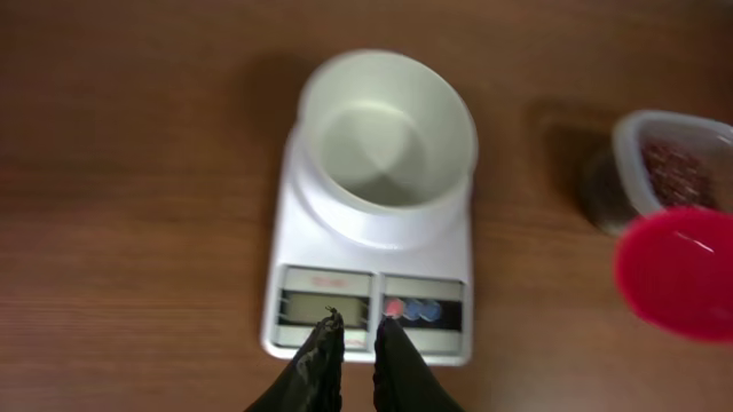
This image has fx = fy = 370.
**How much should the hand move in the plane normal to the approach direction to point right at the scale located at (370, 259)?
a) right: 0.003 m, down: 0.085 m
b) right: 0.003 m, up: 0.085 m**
a

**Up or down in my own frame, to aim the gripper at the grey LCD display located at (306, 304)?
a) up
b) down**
b

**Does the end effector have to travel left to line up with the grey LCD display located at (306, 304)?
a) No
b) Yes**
b

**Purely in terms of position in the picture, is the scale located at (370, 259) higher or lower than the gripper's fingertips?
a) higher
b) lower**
a

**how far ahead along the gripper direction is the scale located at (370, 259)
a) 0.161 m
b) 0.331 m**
a

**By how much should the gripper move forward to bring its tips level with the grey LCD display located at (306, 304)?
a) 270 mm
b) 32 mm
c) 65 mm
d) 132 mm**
d

